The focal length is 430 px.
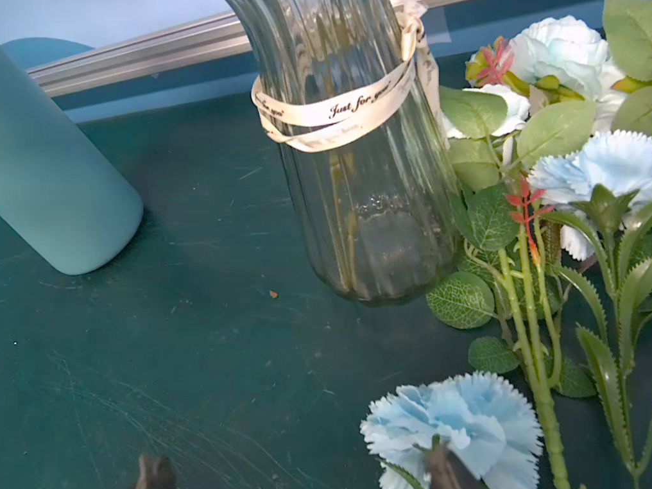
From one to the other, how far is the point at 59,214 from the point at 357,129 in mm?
277

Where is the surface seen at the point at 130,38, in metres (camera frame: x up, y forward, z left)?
(0.236, 0.511, 0.241)

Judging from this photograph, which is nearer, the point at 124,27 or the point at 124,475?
the point at 124,475

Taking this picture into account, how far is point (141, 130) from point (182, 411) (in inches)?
15.39

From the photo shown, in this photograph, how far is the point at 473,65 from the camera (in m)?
0.328

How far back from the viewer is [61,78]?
54.8cm

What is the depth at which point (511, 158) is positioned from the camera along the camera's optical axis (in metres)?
0.272

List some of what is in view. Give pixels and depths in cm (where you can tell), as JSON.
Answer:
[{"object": "clear vase", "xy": [341, 176]}, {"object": "desk", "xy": [10, 375], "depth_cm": 34.2}, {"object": "blue flowers", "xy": [456, 423], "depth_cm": 18.4}]

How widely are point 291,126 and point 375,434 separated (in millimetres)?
134

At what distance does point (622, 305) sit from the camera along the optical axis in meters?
0.230

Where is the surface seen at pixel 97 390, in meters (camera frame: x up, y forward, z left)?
(-0.101, 0.307, 0.170)

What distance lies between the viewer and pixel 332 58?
17.8 centimetres

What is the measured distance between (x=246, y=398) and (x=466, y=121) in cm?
20.9

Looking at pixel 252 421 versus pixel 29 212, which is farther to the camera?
pixel 29 212

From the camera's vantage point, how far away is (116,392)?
0.302 m

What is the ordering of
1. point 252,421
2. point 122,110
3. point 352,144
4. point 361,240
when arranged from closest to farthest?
1. point 352,144
2. point 361,240
3. point 252,421
4. point 122,110

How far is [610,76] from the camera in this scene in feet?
0.918

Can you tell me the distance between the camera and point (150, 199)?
44.5cm
